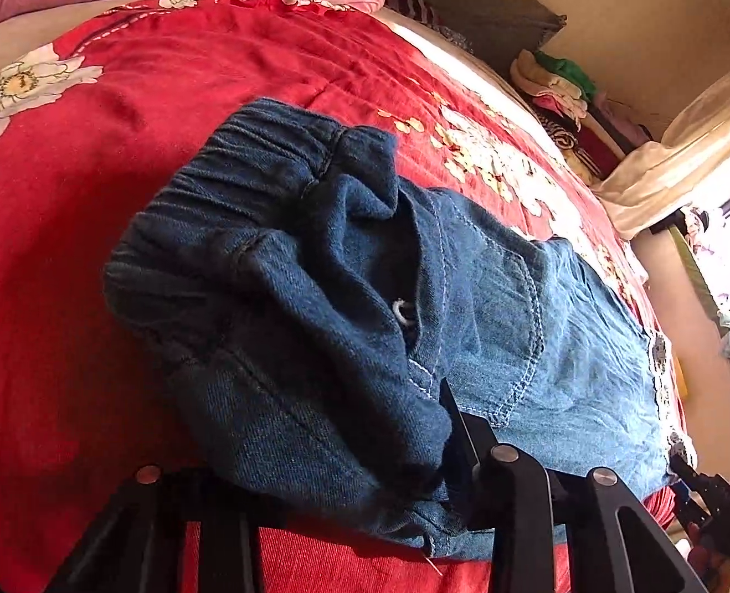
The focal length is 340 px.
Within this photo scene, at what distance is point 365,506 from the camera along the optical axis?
7.0 centimetres

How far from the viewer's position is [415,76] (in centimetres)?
38.3

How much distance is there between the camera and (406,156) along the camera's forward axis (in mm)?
235

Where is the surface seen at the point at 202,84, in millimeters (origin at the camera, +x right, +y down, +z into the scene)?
(-102, -133, 166)

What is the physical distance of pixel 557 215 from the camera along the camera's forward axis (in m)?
0.37

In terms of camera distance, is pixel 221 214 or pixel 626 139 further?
pixel 626 139

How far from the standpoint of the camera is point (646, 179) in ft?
4.18

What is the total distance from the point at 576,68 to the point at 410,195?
202.3 centimetres

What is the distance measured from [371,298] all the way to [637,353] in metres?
0.37

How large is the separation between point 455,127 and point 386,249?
0.981ft

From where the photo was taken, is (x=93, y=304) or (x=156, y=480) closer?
(x=156, y=480)

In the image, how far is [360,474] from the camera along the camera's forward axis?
69mm

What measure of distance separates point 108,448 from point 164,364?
4.0 centimetres

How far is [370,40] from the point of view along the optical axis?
39.3 cm

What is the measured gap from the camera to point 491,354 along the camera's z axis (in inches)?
5.53

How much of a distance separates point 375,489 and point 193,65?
0.26 metres

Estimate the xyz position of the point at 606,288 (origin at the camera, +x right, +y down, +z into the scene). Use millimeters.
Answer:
(238, -9, 275)

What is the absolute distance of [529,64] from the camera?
1.45 metres

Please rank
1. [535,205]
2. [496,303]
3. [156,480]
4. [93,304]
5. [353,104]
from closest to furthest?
1. [156,480]
2. [93,304]
3. [496,303]
4. [353,104]
5. [535,205]

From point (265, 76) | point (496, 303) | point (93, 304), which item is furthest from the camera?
point (265, 76)

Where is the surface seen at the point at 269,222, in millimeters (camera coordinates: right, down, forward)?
(-23, -18, 78)

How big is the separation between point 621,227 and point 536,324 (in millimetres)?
1777
